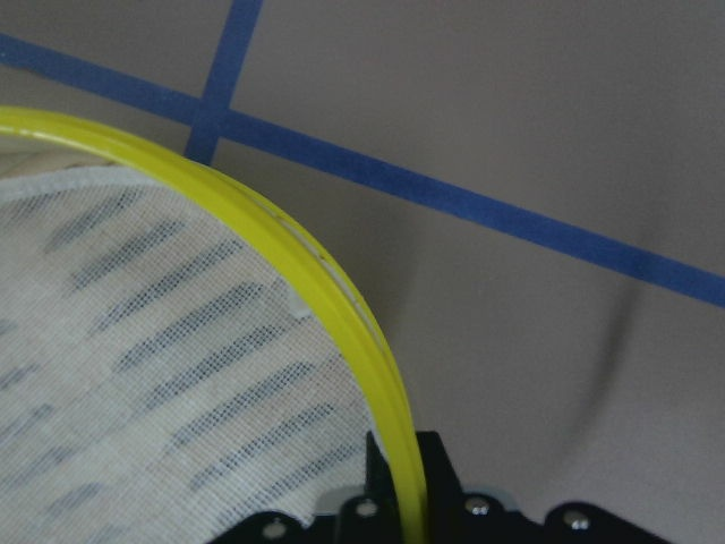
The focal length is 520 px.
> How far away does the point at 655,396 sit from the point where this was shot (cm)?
17.8 centimetres, roughly.
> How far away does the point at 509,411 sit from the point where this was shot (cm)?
17.9 centimetres, roughly.
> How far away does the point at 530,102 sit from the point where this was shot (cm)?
17.7 centimetres, roughly.
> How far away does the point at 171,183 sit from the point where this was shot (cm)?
12.5 centimetres, roughly.
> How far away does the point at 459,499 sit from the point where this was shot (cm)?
11.8 centimetres, roughly.
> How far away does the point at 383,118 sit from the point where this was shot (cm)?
17.7 centimetres, roughly.
